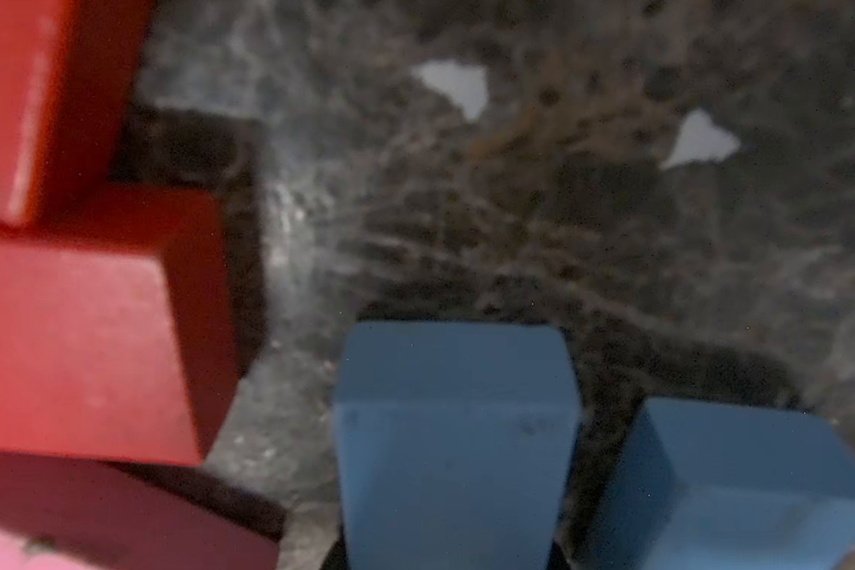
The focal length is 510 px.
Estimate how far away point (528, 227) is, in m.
0.063
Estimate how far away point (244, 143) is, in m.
0.058
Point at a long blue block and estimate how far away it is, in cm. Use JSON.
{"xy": [457, 403], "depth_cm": 5.9}
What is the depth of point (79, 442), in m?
0.060
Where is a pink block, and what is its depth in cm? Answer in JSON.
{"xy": [39, 548], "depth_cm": 7.1}
